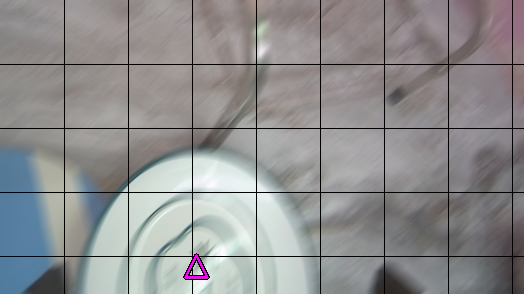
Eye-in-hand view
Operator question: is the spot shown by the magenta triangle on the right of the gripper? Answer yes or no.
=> No
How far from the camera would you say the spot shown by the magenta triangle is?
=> Roughly 27.2 centimeters
